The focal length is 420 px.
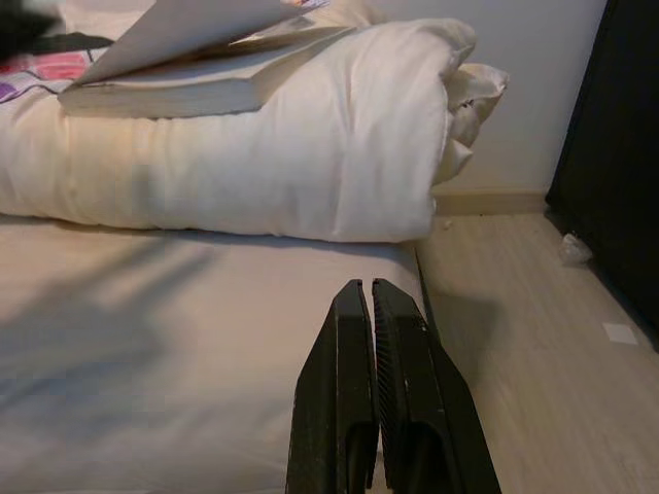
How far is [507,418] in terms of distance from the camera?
2.208 feet

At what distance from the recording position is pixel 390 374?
0.077 meters

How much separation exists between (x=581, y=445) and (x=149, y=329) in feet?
2.220

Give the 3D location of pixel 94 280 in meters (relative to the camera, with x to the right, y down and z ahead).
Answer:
(-0.133, 0.021, 0.237)

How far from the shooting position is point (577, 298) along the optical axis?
34.18 inches

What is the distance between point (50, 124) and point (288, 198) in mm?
170

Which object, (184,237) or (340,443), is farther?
(184,237)

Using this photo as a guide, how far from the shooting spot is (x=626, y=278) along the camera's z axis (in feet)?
2.659

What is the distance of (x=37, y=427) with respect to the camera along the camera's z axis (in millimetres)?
190

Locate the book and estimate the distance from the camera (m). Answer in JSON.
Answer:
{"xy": [176, 87], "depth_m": 0.247}

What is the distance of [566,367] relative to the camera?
74.4cm

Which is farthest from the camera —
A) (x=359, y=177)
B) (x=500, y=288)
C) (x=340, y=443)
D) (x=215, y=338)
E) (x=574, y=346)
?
(x=500, y=288)

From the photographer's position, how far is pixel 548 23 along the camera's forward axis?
84.8 centimetres

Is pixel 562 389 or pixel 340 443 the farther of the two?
pixel 562 389

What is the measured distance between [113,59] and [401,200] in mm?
198

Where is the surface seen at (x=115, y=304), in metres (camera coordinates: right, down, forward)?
(-0.113, 0.032, 0.222)

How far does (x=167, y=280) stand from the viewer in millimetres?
237

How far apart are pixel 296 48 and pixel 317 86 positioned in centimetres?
4.2
